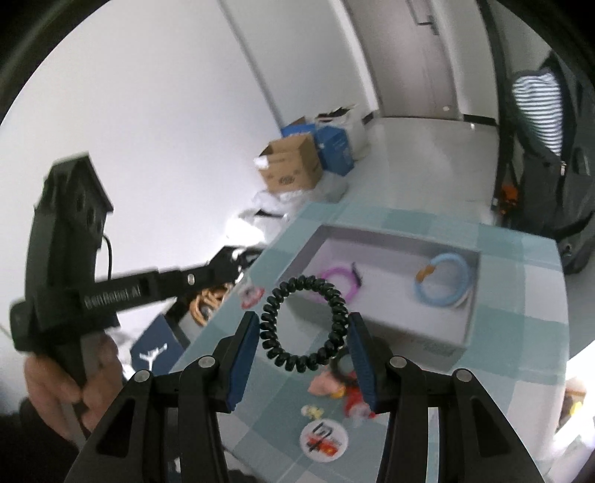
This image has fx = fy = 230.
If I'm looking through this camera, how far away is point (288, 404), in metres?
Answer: Point (288, 404) sits about 0.190 m away.
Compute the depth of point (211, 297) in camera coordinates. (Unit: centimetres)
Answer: 83.3 cm.
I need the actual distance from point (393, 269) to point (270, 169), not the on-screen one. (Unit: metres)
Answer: Estimated: 0.947 m.
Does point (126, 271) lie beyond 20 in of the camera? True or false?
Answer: true
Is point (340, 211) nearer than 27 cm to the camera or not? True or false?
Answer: false
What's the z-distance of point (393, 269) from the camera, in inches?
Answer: Roughly 9.8 in.
